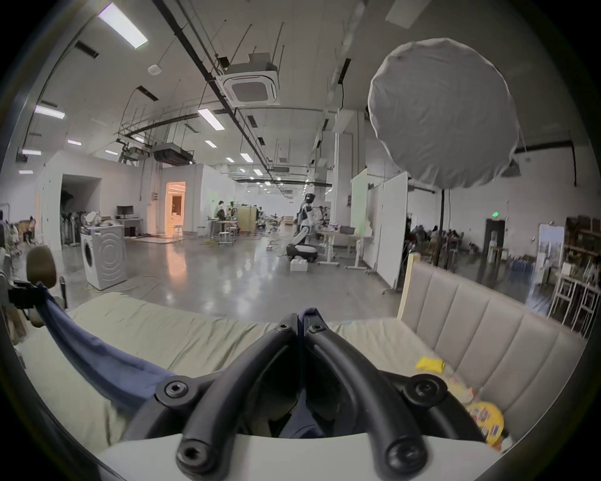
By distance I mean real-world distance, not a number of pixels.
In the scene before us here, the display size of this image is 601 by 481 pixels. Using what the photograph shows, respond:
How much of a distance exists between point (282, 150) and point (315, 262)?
5.696 m

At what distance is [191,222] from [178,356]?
6.754m

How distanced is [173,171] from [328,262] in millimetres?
6936

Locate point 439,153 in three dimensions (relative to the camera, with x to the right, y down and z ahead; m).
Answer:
(0.704, -0.442, 0.643)

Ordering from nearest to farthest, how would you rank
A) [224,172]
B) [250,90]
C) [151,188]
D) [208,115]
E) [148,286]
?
[148,286]
[250,90]
[208,115]
[151,188]
[224,172]

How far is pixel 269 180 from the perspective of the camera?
270.61 inches

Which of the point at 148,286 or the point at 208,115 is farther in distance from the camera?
the point at 208,115

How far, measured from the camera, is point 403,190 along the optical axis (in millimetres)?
2177

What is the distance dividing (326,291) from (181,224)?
21.199 ft

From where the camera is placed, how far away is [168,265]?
2920mm

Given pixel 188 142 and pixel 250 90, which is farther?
pixel 188 142

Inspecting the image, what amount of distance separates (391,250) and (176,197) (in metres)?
7.599

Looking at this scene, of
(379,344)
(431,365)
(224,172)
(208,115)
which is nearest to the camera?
(431,365)

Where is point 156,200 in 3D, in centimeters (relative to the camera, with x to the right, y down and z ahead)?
(-589.0, -163.0, 559.2)

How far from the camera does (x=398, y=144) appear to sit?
743mm

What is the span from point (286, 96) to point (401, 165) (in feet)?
18.985

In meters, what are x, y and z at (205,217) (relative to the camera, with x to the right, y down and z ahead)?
(-3.715, -0.920, 6.269)

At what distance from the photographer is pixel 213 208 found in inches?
265.08

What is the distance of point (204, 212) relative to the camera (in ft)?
20.457

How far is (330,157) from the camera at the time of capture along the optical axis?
21.278 feet

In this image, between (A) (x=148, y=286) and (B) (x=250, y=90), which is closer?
(A) (x=148, y=286)

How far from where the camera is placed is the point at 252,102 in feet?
8.781

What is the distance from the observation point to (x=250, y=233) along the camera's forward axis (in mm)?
6835
